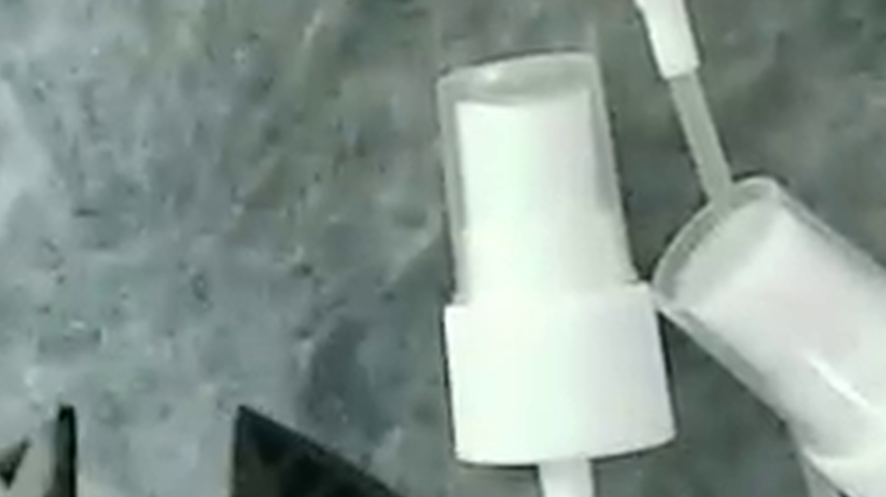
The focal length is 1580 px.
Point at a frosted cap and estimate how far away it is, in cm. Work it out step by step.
Position in the image: (534, 194)
Edges: (446, 183), (613, 167)
Apparent span = √((613 - 446)² + (183 - 167)²) = 168 px
Actual span ≈ 1.7 cm
Depth = focal length · actual span / apparent span = 1580 · 1.7 / 168 = 16.0 cm
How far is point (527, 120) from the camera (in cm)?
15.9
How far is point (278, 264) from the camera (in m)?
0.170
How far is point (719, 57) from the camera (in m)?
0.169
